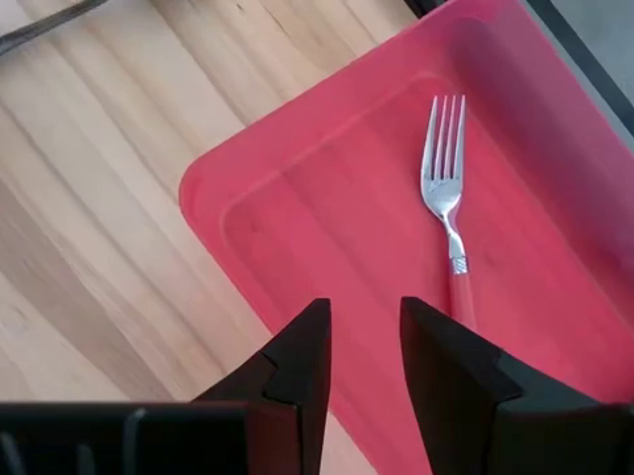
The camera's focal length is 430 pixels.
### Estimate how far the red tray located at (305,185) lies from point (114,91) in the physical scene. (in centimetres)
11.4 centimetres

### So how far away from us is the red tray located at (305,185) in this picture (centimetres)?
24.0 centimetres

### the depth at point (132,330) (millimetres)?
217 millimetres

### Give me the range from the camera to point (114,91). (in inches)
9.2 inches

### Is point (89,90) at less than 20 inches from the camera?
yep

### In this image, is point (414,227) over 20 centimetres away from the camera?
yep

